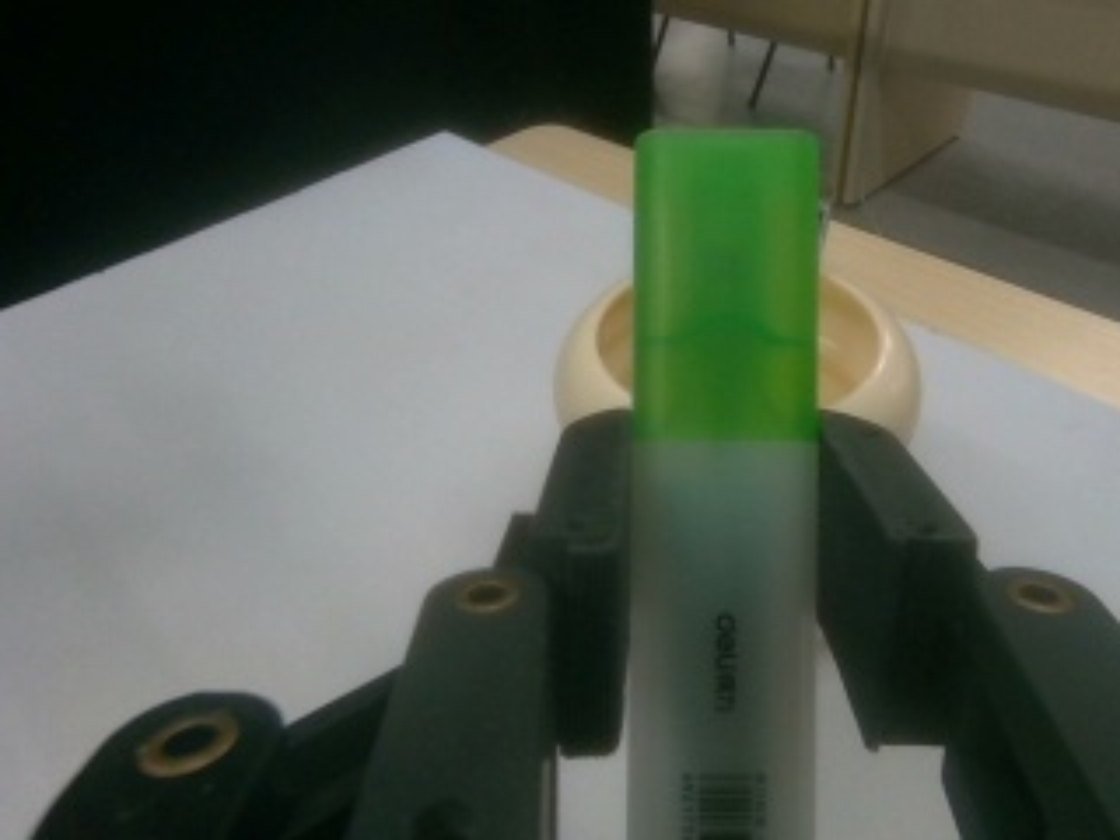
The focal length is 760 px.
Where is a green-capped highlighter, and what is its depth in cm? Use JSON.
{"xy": [729, 183], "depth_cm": 7.9}
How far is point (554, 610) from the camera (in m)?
0.066
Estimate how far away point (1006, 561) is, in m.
0.271
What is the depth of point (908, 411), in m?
0.202
